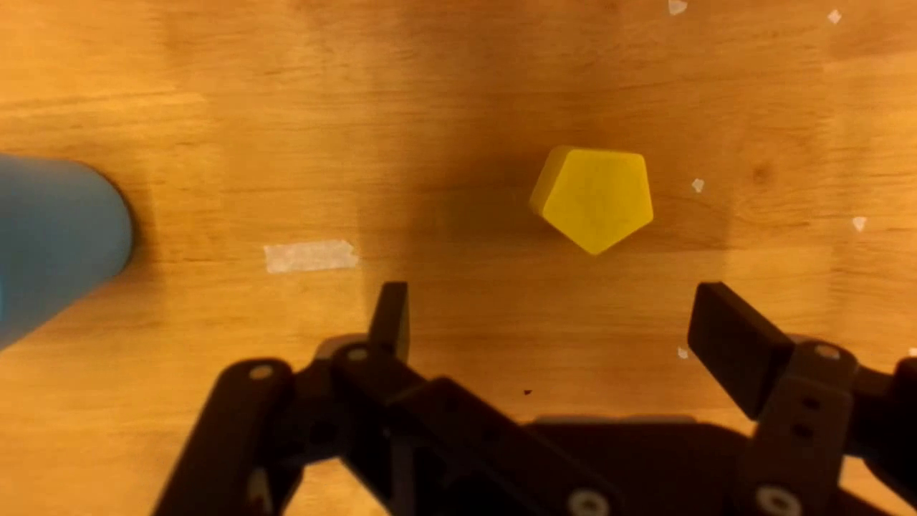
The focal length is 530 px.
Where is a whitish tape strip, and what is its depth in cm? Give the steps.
Location: (309, 256)
Endpoints: (265, 260), (357, 253)
Span in pixels = sqrt((357 - 265)^2 + (260 - 253)^2) = 92 px
True span ≈ 4.4 cm
Depth = focal length * true span / span in pixels = 530 * 4.4 / 92 = 25.3 cm
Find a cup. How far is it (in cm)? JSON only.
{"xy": [61, 229], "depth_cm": 18.7}
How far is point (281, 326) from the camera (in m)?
0.254
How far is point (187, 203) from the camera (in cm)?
24.3
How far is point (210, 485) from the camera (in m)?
0.078
